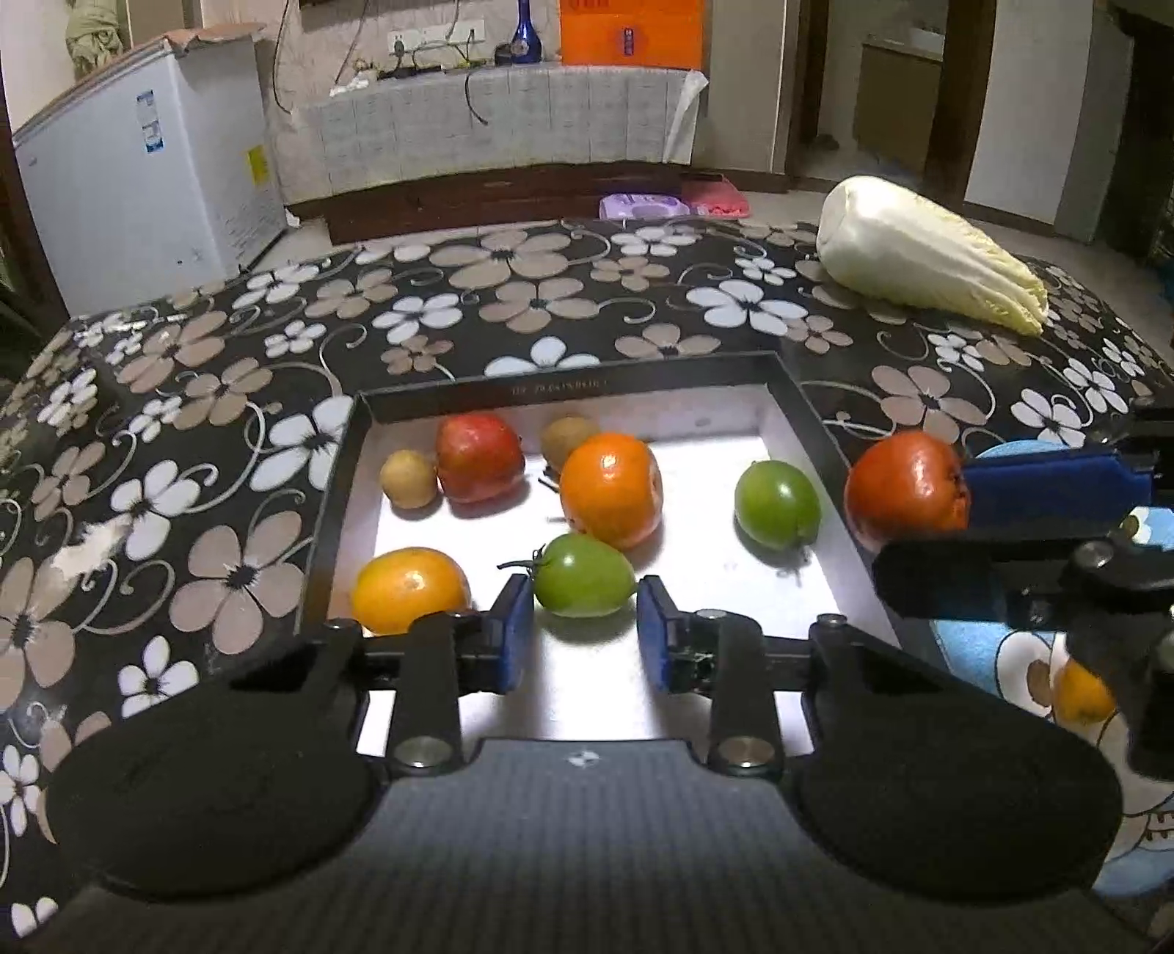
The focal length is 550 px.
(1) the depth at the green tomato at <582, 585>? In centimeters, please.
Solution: 16.2 cm.
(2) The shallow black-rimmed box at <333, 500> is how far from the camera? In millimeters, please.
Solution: 170 mm.
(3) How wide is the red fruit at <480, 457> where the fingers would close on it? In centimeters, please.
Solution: 3.3 cm.
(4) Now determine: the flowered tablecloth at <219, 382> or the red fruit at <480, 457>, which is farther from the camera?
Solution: The flowered tablecloth.
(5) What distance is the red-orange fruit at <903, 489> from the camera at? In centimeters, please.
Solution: 9.9 cm.
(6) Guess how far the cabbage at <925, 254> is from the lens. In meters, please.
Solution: 0.293 m.
